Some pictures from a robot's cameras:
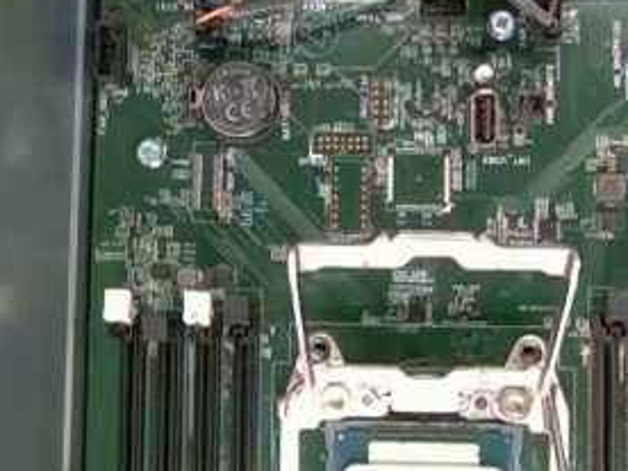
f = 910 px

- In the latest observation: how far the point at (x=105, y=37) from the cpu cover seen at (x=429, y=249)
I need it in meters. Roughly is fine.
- ~0.10 meters
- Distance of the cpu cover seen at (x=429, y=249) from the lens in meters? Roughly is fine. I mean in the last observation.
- ~0.24 meters
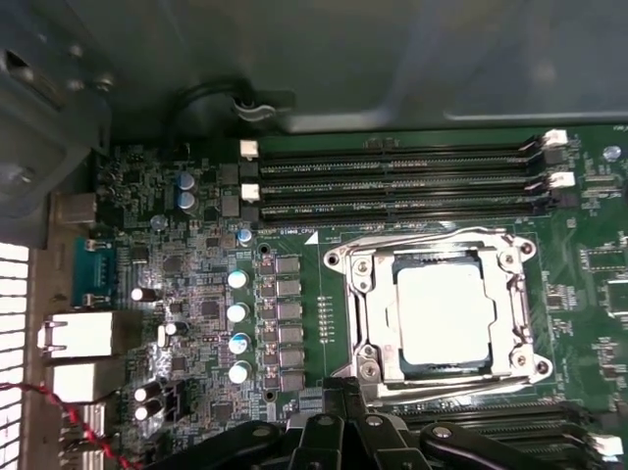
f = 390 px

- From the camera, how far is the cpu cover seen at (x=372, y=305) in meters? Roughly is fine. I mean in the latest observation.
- ~0.18 meters
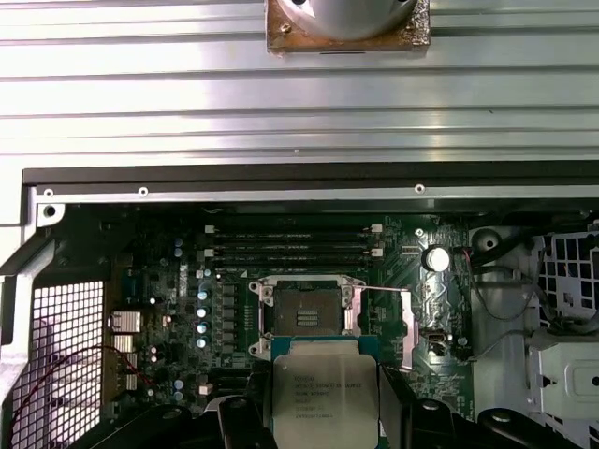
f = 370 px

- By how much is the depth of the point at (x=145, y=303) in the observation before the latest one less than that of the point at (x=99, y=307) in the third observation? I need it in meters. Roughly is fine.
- 0.11 meters
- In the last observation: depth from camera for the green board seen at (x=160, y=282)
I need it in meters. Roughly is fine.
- ~0.33 meters
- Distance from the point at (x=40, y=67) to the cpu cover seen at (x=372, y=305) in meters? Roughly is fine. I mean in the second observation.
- ~0.15 meters
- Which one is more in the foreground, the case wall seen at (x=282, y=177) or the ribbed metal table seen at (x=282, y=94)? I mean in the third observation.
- the case wall
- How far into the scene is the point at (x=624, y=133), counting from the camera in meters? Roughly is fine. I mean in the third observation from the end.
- ~0.24 meters
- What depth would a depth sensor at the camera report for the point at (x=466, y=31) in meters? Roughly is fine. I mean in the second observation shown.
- ~0.13 meters
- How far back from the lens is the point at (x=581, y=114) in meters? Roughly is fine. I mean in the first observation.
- ~0.24 meters
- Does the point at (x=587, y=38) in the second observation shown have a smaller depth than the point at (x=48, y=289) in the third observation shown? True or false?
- true
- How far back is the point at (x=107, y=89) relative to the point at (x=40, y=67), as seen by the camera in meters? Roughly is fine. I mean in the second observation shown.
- ~0.03 meters
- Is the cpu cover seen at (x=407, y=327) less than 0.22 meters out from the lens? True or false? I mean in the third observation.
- false
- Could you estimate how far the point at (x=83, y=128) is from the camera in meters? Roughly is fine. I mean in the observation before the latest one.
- ~0.14 meters
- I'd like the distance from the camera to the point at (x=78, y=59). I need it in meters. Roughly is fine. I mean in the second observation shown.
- ~0.12 meters
